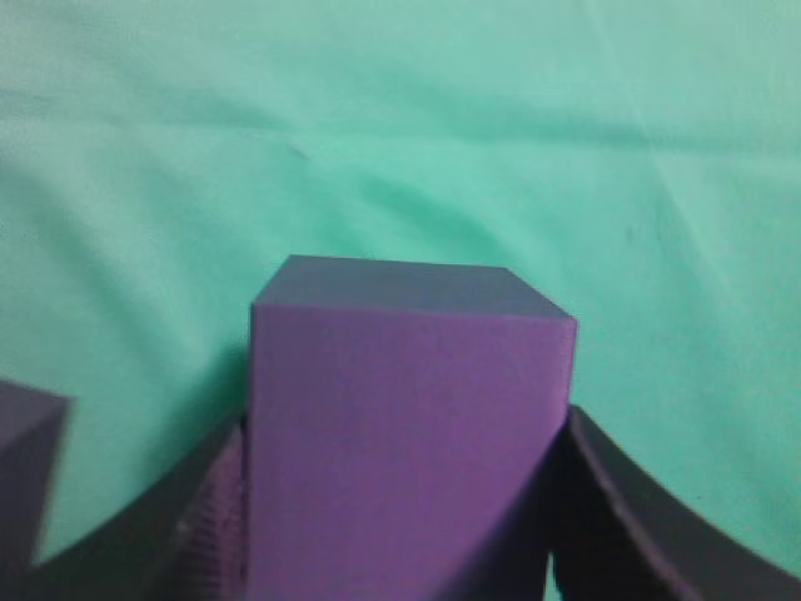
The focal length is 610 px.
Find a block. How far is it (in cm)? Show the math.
Location: (409, 387)
Opposite edges: (249, 427), (554, 438)
Apparent size = sqrt((554 - 249)^2 + (438 - 427)^2) = 305 px
Real size ≈ 5.3 cm
Distance = focal length * real size / apparent size = 610 * 5.3 / 305 = 10.6 cm
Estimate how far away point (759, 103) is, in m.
0.204
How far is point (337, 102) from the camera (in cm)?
19.5
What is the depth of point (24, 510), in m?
0.204
